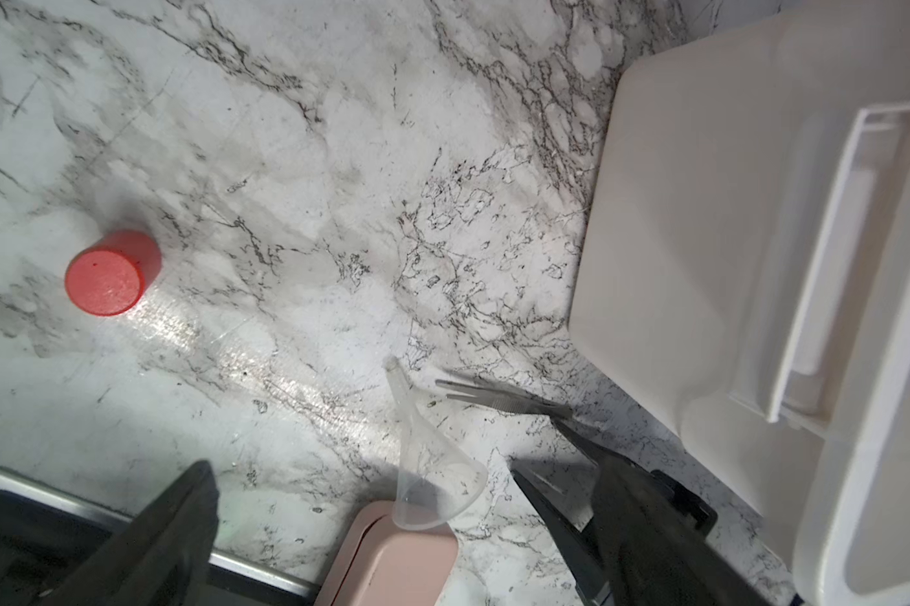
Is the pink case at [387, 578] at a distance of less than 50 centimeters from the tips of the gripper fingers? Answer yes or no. Yes
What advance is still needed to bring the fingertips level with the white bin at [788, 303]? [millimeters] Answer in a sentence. The approach-axis offset between the TCP and the white bin at [788, 303] is 52 millimeters.
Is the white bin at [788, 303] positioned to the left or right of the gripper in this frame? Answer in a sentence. To reach the white bin at [788, 303], the hand has to go right.
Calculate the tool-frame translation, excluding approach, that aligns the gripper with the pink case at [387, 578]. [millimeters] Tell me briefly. Go 8 millimeters to the left and 199 millimeters down.
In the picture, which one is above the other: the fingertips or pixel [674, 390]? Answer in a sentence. In the picture, pixel [674, 390] is above the fingertips.
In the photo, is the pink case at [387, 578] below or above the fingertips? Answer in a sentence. In the photo, the pink case at [387, 578] is below the fingertips.
